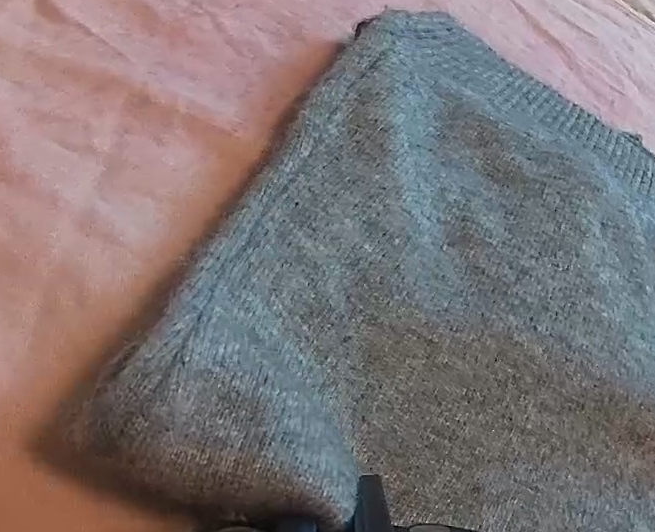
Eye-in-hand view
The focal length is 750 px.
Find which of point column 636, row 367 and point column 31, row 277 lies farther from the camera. point column 636, row 367
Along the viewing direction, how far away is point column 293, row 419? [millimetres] 150 millimeters
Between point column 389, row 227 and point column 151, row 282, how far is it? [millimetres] 65 millimeters
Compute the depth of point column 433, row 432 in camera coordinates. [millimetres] 166 millimeters
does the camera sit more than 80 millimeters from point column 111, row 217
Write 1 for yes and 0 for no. 1
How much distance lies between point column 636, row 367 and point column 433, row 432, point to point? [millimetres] 75 millimeters
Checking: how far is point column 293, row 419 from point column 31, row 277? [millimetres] 72 millimeters
